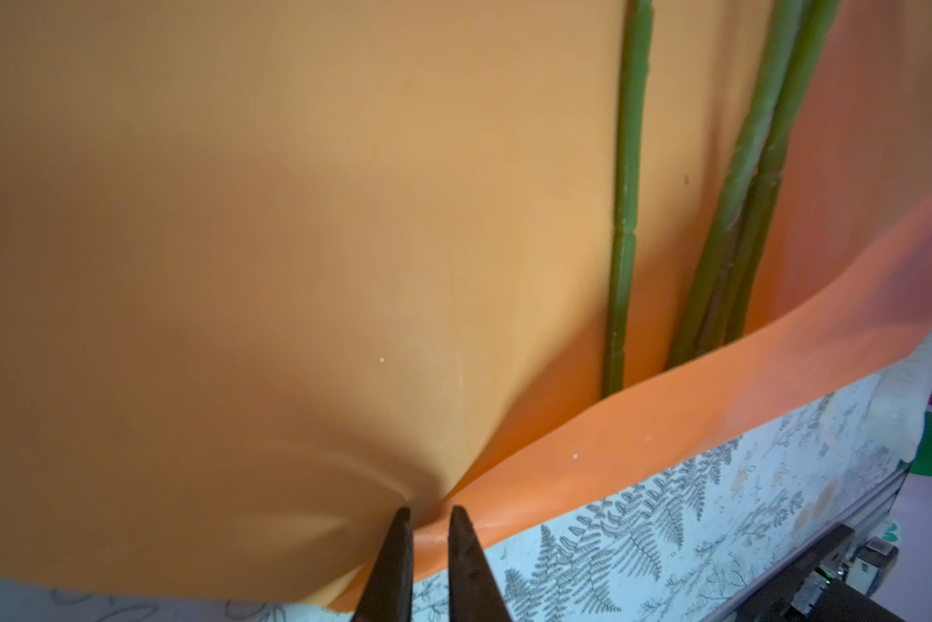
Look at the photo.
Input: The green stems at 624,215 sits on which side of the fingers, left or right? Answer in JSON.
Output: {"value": "right"}
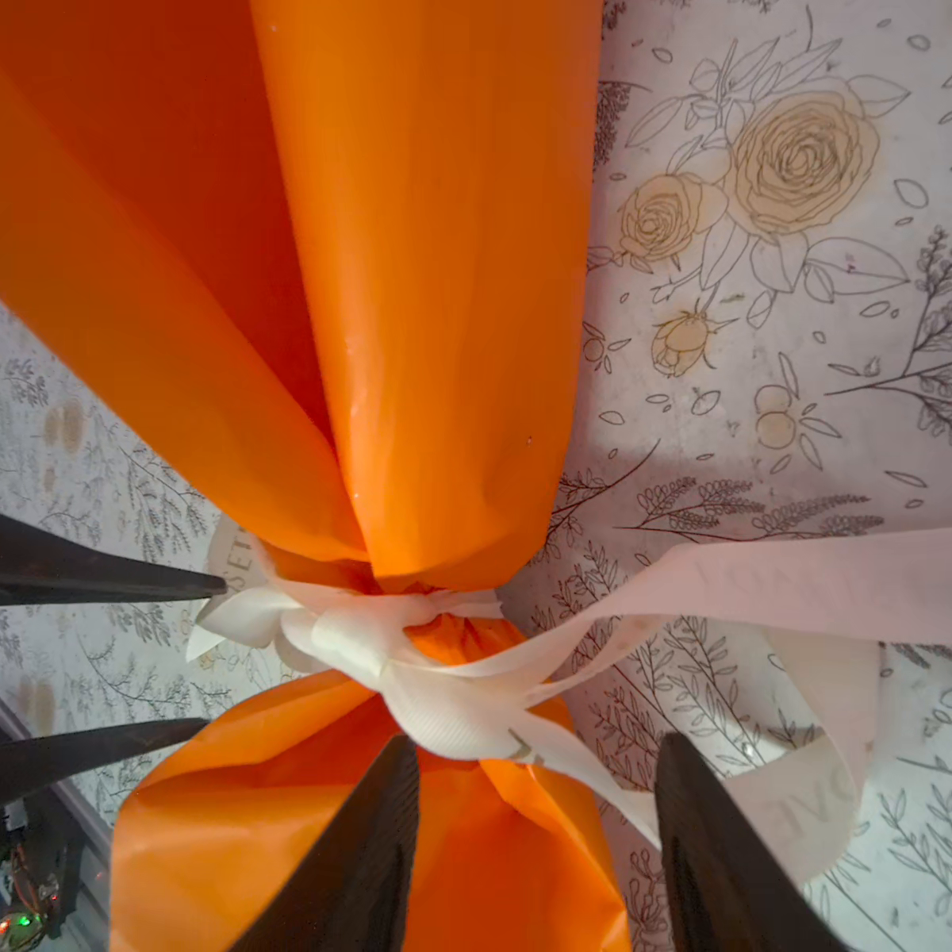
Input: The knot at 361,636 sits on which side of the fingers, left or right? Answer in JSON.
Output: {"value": "left"}
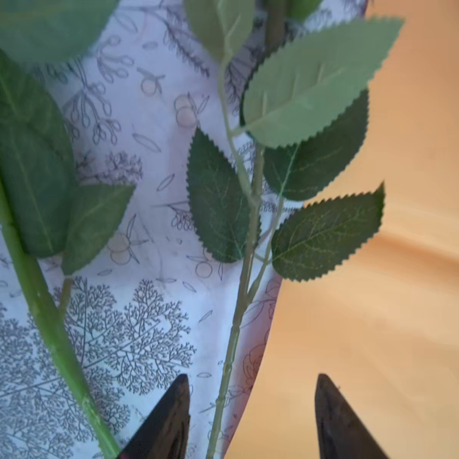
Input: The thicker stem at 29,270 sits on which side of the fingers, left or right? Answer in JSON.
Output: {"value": "left"}
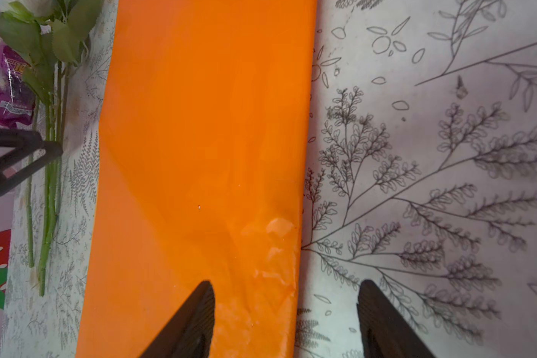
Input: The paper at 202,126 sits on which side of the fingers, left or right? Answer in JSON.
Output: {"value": "left"}
